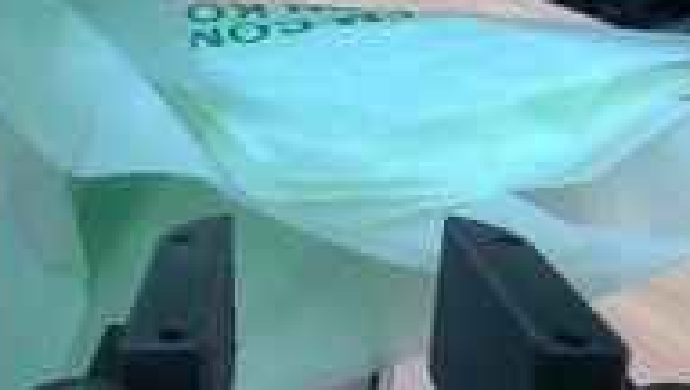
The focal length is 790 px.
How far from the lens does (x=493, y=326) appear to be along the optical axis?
83mm

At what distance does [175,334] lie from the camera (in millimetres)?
74

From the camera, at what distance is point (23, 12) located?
12.3 centimetres

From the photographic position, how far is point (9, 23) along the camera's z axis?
12.1 cm

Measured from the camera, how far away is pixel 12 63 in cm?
12.1

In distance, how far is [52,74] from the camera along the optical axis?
4.84 inches

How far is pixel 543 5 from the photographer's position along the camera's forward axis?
0.564 meters

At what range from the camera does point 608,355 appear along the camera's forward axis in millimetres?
74

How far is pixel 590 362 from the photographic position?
73mm
